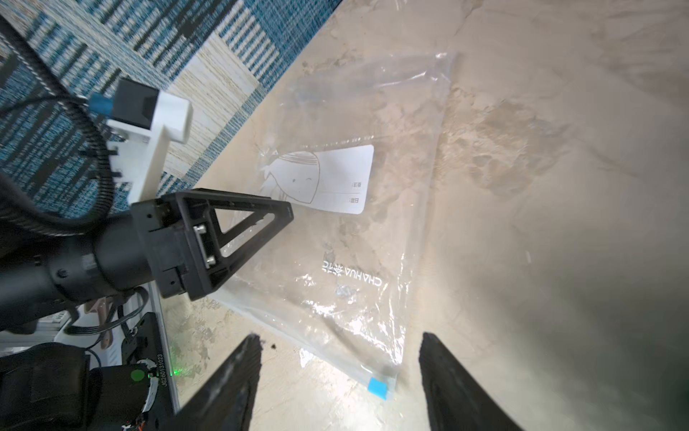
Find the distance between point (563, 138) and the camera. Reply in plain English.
The range from the camera to point (563, 138) is 8.0 in.
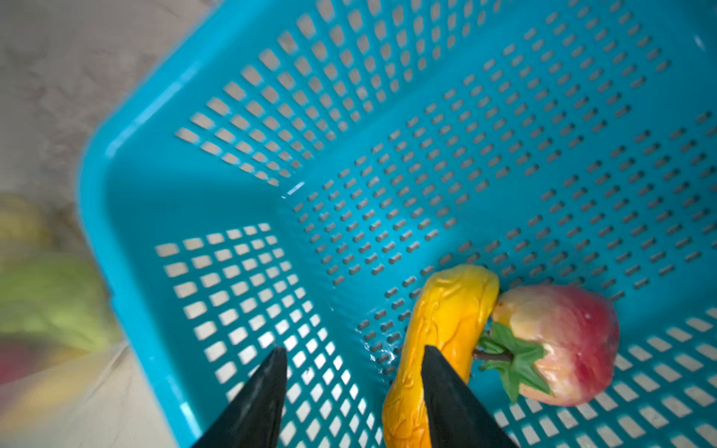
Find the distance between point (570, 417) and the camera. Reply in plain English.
The range from the camera to point (570, 417) is 5.9 in.
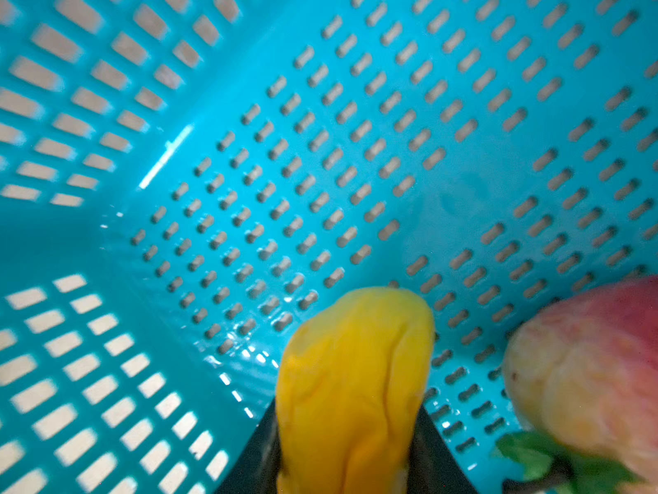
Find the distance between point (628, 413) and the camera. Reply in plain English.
The range from the camera to point (628, 413) is 2.6 in.
